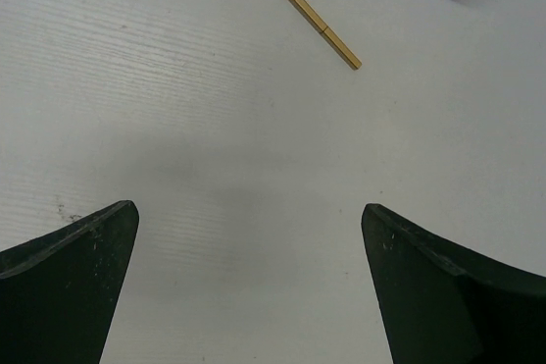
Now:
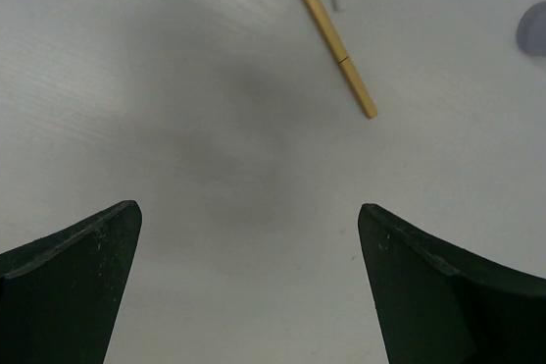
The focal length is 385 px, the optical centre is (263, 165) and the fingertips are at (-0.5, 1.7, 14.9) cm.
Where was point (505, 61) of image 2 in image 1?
[439, 8]
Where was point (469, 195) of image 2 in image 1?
[453, 119]
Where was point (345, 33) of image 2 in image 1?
[320, 11]
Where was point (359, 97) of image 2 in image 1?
[344, 55]
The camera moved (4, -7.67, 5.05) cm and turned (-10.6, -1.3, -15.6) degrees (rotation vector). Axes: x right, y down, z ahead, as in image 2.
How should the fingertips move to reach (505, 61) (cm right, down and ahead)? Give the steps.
In image 1: (439, 8)
Lens distortion: small
With the camera's turn undone = (439, 8) rotated by (10.6, 1.3, 15.6) degrees = (515, -22)
Shift in y = -22 - 61 = -83 px
Pixels from centre = -22 - 165 = -187 px
Depth = (focal length * move down - pixels from centre * move ahead) / shift = (385 * (-7.67) - (-187) * 5.05) / (-83) = (-2952.95 - (-944.35)) / (-83) = -2008.6 / (-83) = 24.2 cm
Right of the camera ~ 15.4 cm
Down from the camera ~ -6.7 cm
Offset = (right, down, depth) - fingertips = (15.4, -6.7, 24.2) - (-0.5, 1.7, 14.9) = (15.9, -8.4, 9.3) cm
Between the fingers? no
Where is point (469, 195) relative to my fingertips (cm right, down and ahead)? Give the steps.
In image 1: (453, 119)
Lens distortion: small
With the camera's turn undone = (453, 119) rotated by (10.6, 1.3, 15.6) degrees = (485, 101)
Shift in y = 101 - 195 = -94 px
Pixels from centre = 101 - 165 = -64 px
Depth = (focal length * move down - pixels from centre * move ahead) / shift = (385 * (-7.67) - (-64) * 5.05) / (-94) = (-2952.95 - (-323.2)) / (-94) = -2629.75 / (-94) = 28.0 cm
Right of the camera = (x - centre x) * depth / focal length = (469 - 263) * 28.0 / 385 = 15.0 cm
Down from the camera = (y - centre y) * depth / focal length = (195 - 165) * 28.0 / 385 = 2.2 cm
Offset = (right, down, depth) - fingertips = (15.0, 2.2, 28.0) - (-0.5, 1.7, 14.9) = (15.5, 0.5, 13.1) cm
Between the fingers? no
